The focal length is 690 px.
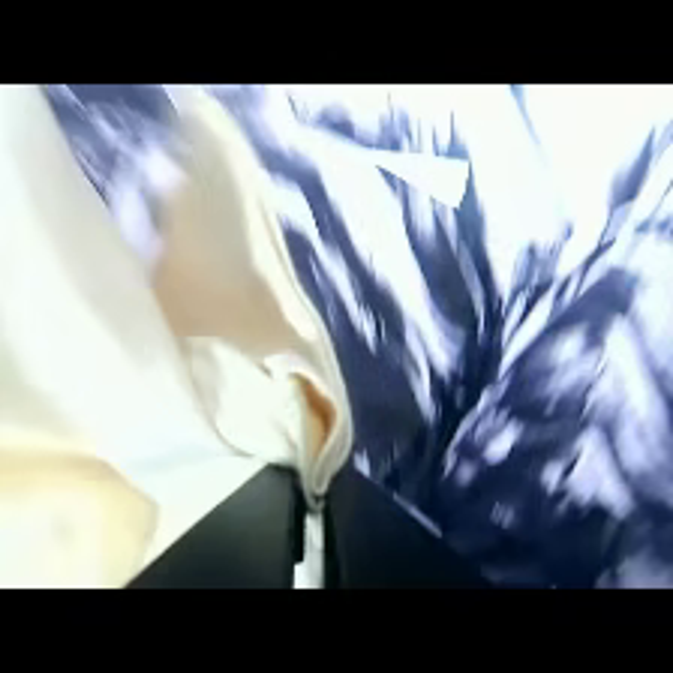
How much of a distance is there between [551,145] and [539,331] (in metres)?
0.060

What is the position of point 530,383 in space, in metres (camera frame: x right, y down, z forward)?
(0.082, 0.003, 0.239)

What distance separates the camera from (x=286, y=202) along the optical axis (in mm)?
244

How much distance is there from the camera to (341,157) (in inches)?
8.97

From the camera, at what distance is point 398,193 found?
0.226 meters

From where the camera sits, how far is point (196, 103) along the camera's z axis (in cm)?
24.1

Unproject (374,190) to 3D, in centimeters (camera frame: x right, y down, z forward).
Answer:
(2.7, -6.1, 22.9)

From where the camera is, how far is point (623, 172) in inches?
7.70

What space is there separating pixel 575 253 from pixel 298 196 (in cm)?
9.3

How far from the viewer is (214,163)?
0.245 metres

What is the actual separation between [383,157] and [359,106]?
0.057ft

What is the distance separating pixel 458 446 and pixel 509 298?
6.2 centimetres

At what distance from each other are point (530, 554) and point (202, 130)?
7.88 inches

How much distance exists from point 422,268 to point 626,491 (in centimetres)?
10.6

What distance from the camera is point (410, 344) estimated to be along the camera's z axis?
0.822ft

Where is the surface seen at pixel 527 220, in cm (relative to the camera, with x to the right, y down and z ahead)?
(7.2, -4.7, 21.3)

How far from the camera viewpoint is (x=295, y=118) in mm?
227

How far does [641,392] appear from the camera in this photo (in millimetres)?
225
